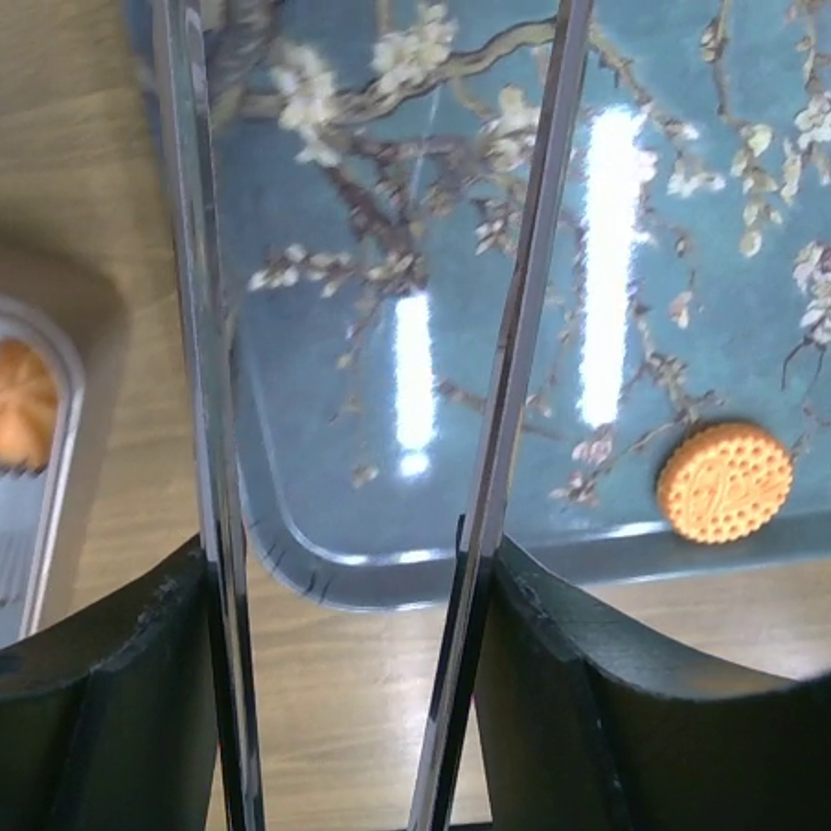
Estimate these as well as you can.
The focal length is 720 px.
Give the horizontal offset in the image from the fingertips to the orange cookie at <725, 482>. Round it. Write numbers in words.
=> Fourteen centimetres right.
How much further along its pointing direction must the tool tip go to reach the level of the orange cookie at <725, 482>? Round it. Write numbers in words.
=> Eight centimetres.
